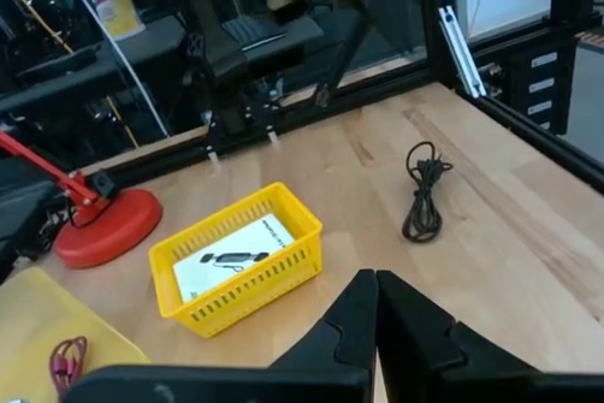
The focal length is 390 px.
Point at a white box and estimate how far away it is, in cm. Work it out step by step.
Location: (209, 266)
Edges: (178, 284), (282, 226)
Apparent size = sqrt((282 - 178)^2 + (284 - 226)^2) = 119 px
Real size: about 11.4 cm
Depth = focal length * real size / apparent size = 390 * 11.4 / 119 = 37.4 cm
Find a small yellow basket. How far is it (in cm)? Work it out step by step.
Location: (240, 296)
Edges: (158, 303), (316, 220)
Apparent size = sqrt((316 - 158)^2 + (303 - 220)^2) = 178 px
Real size: about 15.3 cm
Depth = focal length * real size / apparent size = 390 * 15.3 / 178 = 33.5 cm
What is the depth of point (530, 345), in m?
0.27
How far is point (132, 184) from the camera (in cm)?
67.4
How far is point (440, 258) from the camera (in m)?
0.36
